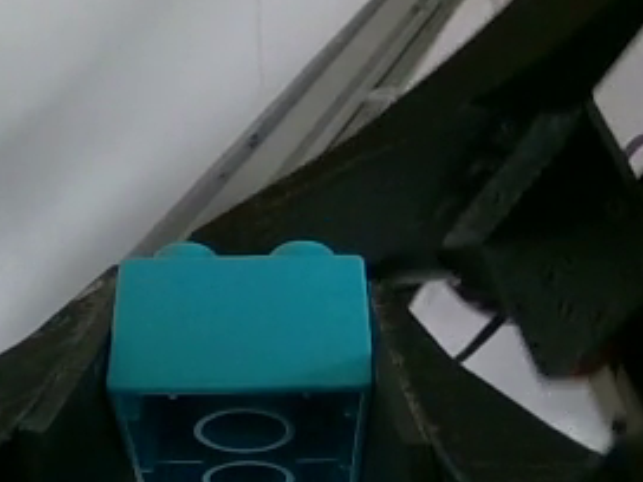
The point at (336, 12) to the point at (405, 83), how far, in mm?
82 mm

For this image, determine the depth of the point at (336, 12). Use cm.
59.7 cm

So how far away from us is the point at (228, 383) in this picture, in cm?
11.1 cm

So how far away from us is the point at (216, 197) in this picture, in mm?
494 mm

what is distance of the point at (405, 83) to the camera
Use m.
0.651 m

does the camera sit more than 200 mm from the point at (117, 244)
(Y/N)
Y

